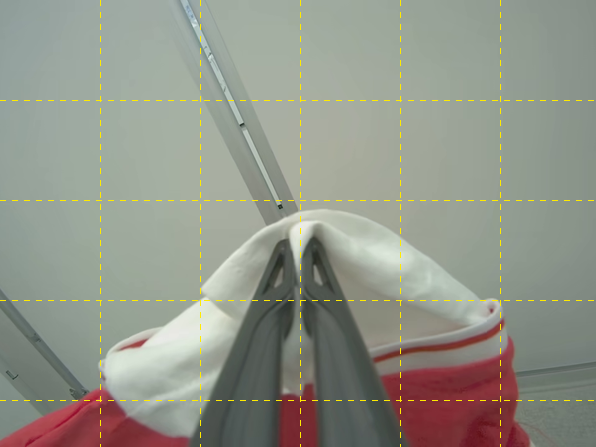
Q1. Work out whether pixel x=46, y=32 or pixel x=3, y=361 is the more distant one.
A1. Pixel x=3, y=361

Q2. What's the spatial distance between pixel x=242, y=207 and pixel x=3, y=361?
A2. 875 millimetres

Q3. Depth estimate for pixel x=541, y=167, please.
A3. 474 millimetres

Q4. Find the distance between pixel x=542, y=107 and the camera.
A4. 444 millimetres

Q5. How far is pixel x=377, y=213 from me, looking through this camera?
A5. 554 millimetres

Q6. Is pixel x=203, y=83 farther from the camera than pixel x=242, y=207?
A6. No

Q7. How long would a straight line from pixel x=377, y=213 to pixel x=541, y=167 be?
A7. 254 millimetres

